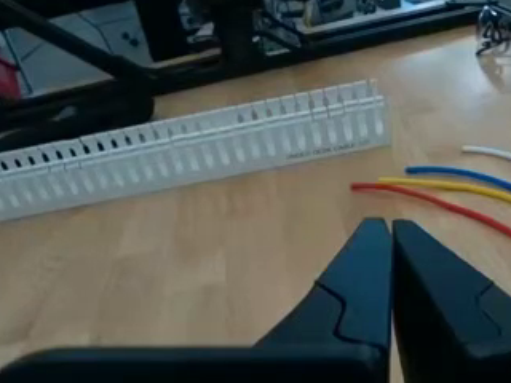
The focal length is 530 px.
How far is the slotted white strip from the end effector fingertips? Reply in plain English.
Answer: From the end effector fingertips to the slotted white strip it is 387 mm.
